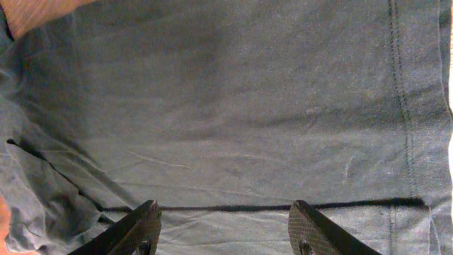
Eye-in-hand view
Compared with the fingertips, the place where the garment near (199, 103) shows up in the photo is higher.
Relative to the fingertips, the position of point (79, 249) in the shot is lower.
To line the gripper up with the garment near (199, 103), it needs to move 1.0 inches left.
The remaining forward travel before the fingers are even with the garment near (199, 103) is 5.4 inches.
